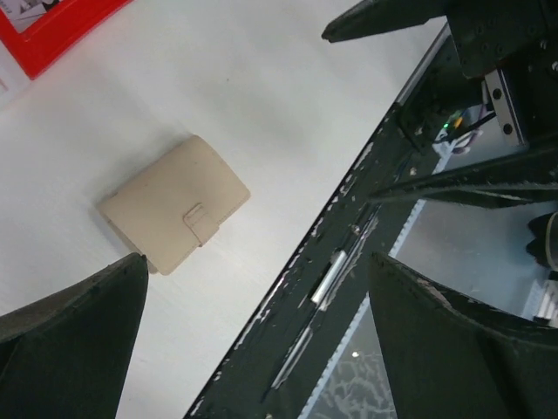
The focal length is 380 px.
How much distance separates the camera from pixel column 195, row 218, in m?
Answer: Roughly 0.310 metres.
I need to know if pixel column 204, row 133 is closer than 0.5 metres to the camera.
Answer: Yes.
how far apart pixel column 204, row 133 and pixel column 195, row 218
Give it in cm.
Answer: Somewhere around 8.7 centimetres.
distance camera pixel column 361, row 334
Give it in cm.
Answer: I'd estimate 45.9 centimetres.
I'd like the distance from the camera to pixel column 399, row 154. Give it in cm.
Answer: Looks like 50.6 centimetres.
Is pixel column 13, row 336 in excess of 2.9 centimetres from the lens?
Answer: Yes.
